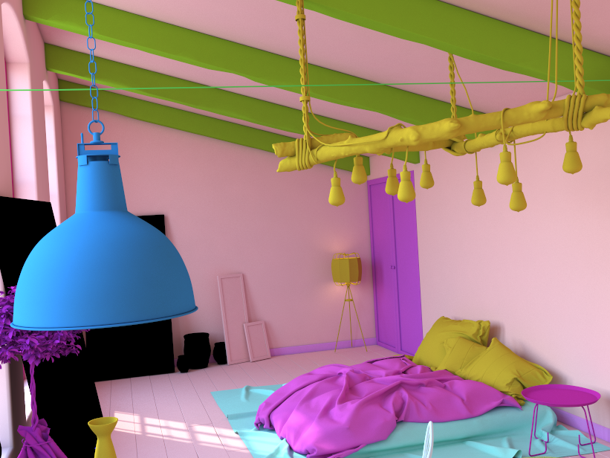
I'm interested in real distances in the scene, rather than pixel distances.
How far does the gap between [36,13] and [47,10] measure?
9cm

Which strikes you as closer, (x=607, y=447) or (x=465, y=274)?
(x=607, y=447)

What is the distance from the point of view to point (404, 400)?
5.70 m

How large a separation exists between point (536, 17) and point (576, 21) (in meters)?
1.00

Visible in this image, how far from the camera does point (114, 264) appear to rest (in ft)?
5.68

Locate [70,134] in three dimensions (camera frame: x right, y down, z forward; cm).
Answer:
(-326, -131, 915)

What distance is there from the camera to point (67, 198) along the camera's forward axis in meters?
9.12

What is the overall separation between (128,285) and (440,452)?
4361mm

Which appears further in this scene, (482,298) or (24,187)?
(482,298)

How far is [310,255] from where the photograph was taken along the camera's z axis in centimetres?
1008

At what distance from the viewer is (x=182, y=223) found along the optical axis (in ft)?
31.3

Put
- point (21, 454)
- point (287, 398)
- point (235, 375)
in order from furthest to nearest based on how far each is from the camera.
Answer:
point (235, 375) → point (287, 398) → point (21, 454)

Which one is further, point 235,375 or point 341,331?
point 341,331

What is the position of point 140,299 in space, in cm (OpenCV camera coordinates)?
(-43, 19, 174)

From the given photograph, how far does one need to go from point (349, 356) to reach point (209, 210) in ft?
9.65

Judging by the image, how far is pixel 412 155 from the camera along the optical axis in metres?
8.52

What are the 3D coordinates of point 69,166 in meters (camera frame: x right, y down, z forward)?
(-3.28, -0.86, 9.13)

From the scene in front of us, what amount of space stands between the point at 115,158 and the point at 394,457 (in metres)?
4.22

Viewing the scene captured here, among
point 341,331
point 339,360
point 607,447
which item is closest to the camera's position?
point 607,447

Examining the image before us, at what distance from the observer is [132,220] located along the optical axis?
6.16 feet

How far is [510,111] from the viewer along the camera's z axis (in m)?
3.46

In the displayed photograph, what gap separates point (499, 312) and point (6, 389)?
16.0ft

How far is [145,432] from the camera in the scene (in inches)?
253
